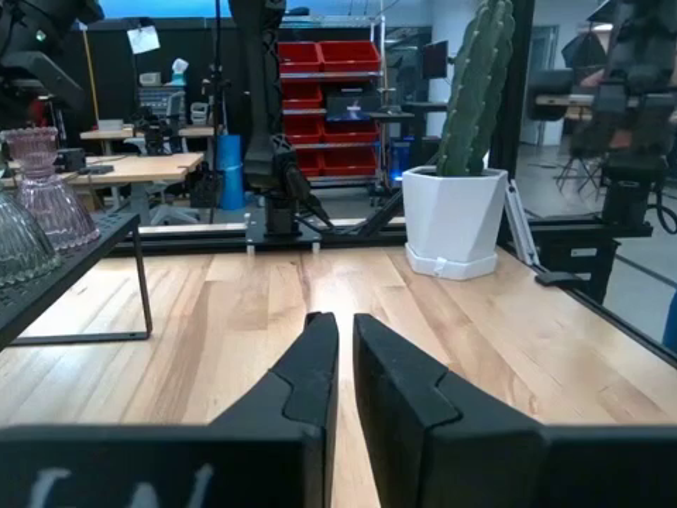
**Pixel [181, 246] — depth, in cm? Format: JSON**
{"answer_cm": 76.0}

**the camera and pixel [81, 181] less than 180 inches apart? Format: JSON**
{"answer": true}

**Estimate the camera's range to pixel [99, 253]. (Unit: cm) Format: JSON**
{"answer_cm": 35.3}

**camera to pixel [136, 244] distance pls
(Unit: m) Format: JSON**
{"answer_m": 0.458}

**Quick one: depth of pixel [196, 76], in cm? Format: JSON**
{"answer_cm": 457.0}

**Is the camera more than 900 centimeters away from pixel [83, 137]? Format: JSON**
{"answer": false}

